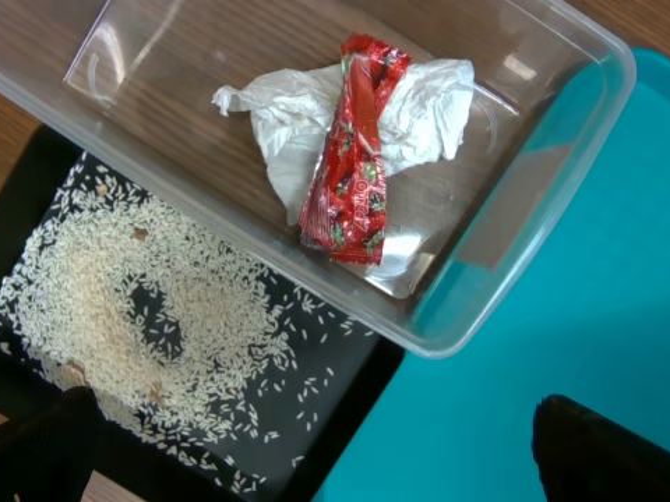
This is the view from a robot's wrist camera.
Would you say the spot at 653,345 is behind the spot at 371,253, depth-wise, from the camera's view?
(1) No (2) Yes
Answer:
(2) Yes
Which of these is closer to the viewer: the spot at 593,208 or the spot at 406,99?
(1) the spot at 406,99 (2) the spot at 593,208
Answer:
(1) the spot at 406,99
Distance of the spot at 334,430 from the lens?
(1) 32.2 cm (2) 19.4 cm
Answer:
(1) 32.2 cm
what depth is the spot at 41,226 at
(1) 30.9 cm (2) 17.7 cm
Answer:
(1) 30.9 cm
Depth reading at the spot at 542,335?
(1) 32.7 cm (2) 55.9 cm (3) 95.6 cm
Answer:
(1) 32.7 cm
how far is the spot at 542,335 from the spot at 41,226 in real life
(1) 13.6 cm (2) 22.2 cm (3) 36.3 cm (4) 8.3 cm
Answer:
(3) 36.3 cm
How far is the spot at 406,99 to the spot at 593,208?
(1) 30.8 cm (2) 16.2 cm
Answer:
(2) 16.2 cm
